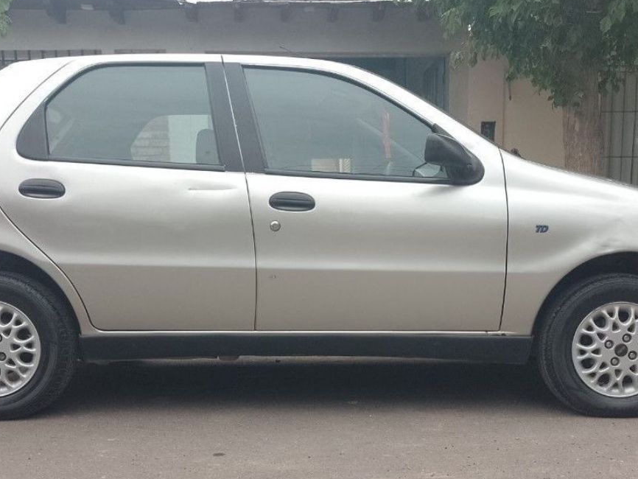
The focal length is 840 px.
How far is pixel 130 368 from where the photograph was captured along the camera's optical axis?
5418 mm

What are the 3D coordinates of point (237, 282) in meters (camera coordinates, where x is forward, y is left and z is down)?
(4.12, 0.40, 0.21)

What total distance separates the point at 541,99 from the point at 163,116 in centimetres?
686

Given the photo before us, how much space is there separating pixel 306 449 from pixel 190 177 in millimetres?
1423

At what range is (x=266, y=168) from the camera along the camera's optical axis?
4.17m

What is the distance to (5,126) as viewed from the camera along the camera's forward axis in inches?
165

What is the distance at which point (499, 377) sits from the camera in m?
5.14

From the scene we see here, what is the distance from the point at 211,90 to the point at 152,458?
1.84 metres

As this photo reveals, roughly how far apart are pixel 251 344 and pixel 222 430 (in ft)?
1.47

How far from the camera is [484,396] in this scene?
15.4 feet

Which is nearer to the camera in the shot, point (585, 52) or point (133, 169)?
point (133, 169)

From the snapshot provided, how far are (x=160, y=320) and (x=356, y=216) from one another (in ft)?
3.65

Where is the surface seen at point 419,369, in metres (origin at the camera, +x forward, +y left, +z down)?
(5.34, -0.64, 0.83)

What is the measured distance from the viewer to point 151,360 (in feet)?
18.1

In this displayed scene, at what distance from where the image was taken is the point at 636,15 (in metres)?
6.74

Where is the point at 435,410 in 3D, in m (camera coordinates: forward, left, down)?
(4.41, -0.61, 0.91)

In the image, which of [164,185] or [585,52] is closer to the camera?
[164,185]

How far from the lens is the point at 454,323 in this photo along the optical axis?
165 inches

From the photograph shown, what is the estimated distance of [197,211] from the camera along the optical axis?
4.09 meters

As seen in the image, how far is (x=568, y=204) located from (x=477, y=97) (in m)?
6.15

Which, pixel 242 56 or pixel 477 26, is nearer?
pixel 242 56
